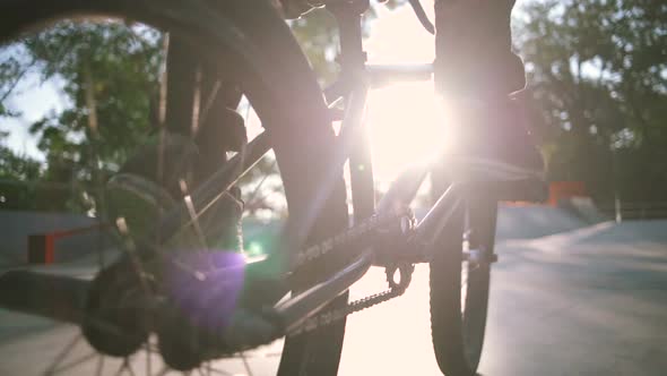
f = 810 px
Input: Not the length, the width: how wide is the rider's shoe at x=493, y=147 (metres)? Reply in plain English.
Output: The rider's shoe at x=493, y=147 is approximately 0.121 m in width.
